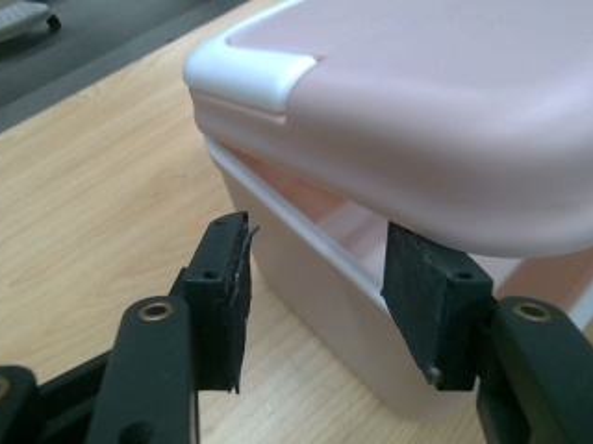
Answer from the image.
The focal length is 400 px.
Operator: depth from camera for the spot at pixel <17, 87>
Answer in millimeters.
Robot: Estimated at 1384 mm.
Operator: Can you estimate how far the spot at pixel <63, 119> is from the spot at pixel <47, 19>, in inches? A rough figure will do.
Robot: About 61 in, straight-line.
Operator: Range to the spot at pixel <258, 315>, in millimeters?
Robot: I'd estimate 260 mm.
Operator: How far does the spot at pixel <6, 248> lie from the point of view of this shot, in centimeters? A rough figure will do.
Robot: The spot at pixel <6, 248> sits about 30 cm away.
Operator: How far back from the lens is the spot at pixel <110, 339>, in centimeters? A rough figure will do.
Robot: I'd estimate 26 cm.
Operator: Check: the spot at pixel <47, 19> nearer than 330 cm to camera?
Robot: yep
